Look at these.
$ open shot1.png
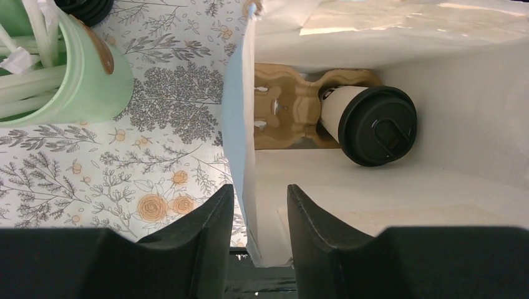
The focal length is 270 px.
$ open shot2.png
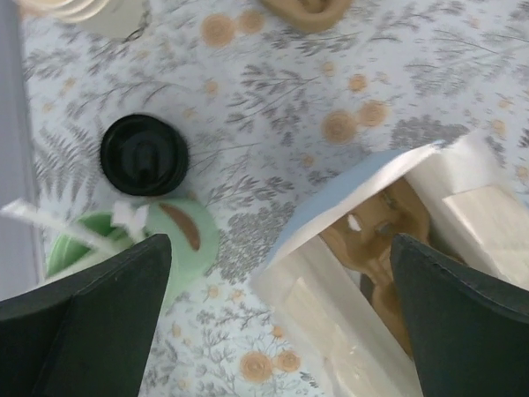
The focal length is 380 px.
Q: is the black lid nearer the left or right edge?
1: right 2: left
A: 2
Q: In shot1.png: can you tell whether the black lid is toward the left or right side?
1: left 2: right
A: 2
